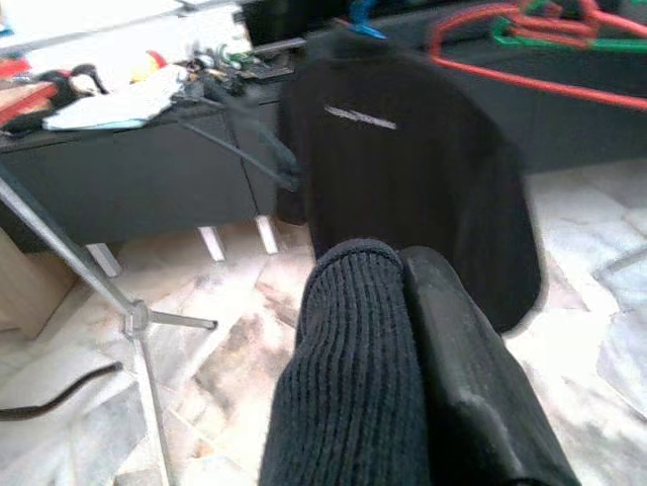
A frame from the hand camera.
Point to the ribbed cloth.

344,355

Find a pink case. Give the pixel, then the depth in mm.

This photo doesn't show any pink case.

How far apart are the surface at 94,424 and the surface at 107,281 in real space, point to point?

About 445 mm

